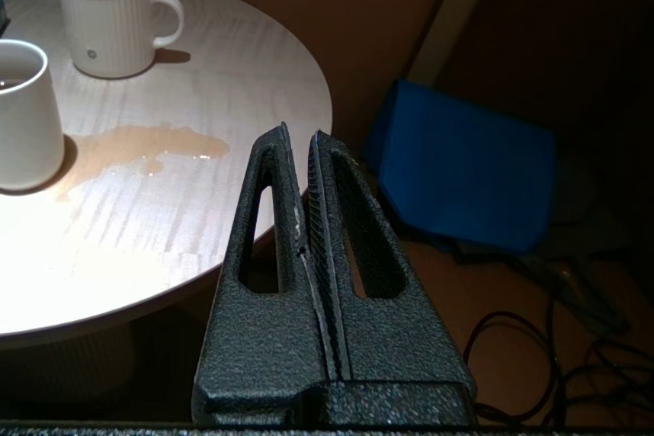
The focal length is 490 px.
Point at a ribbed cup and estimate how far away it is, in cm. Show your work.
Pixel: (109, 16)
Opposite edges: (64, 26), (183, 6)
Size in pixels = sqrt((183 - 64)^2 + (26 - 6)^2) = 121 px
Physical size: about 12.3 cm
Distance = focal length * physical size / size in pixels = 490 * 12.3 / 121 = 49.8 cm
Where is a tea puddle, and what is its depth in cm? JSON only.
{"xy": [142, 145], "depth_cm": 45.3}
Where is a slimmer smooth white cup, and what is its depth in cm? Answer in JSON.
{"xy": [2, 116], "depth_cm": 33.8}
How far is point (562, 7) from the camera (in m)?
0.752
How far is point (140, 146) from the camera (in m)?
0.453
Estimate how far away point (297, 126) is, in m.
0.486
